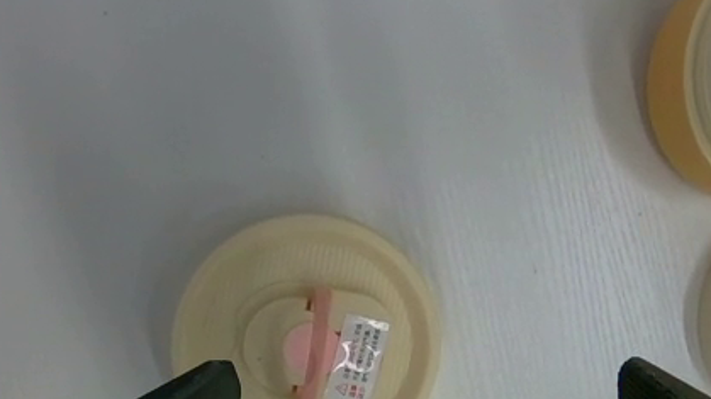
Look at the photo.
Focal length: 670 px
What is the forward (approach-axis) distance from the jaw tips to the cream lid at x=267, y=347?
0.080 m.
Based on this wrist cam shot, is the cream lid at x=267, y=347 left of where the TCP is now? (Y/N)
Y.
